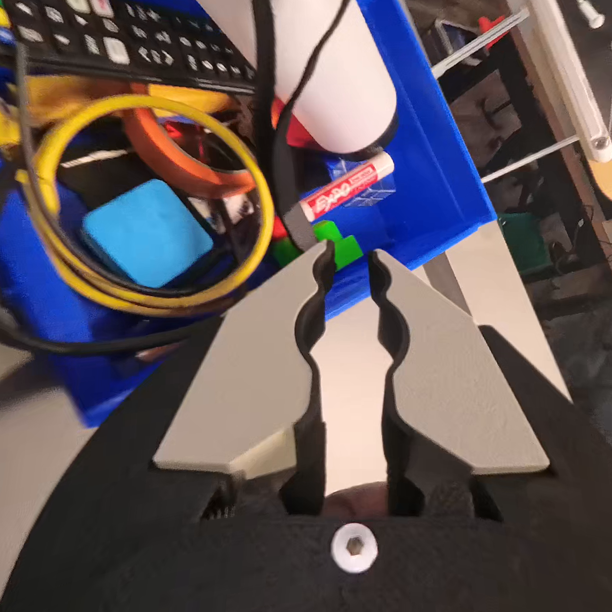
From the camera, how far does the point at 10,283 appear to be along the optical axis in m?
0.17

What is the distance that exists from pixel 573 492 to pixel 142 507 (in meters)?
0.07

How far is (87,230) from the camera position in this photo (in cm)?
21.0

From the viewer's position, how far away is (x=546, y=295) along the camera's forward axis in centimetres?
186.6

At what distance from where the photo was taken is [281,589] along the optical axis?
0.161 ft

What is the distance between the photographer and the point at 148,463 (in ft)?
0.23

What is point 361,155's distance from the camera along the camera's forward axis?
0.956 feet

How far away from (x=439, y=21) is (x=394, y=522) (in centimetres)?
210.9

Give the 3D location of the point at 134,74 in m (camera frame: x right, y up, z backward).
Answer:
(-0.082, 0.116, -0.197)

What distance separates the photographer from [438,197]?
1.021ft

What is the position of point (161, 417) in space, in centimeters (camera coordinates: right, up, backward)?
(-2.5, -2.0, -7.6)

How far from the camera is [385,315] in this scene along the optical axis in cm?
10.3

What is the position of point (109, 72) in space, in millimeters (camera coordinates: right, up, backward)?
(-91, 113, -191)

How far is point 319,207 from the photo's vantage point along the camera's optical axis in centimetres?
28.2
